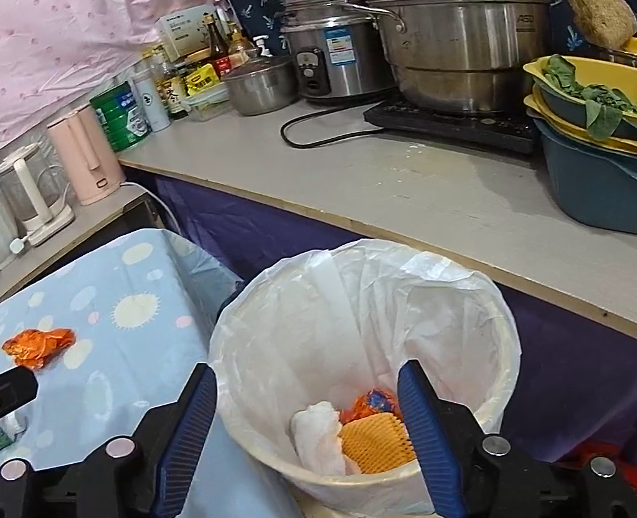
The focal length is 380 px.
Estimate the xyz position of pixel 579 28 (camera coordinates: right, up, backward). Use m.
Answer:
(0.388, 0.346, -0.398)

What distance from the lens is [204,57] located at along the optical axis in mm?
1074

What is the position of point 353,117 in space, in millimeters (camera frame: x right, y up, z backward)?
(67, 270, -700)

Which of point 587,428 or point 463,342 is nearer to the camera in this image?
point 463,342

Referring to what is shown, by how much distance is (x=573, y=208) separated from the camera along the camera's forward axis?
1.102 feet

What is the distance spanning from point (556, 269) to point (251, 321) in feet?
0.95

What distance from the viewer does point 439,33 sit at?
0.42m

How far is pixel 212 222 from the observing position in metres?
0.87

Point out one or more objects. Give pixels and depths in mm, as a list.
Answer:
- bin (429, 275): 343 mm

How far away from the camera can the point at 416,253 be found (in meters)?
0.36

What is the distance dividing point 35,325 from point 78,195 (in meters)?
0.54

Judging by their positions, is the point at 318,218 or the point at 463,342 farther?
the point at 318,218

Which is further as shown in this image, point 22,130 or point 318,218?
point 22,130

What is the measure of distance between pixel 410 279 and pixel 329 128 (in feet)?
1.34

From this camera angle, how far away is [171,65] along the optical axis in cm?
102.8

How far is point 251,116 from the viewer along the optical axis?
87.3cm

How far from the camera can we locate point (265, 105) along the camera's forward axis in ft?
2.79

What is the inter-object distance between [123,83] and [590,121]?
43.07 inches
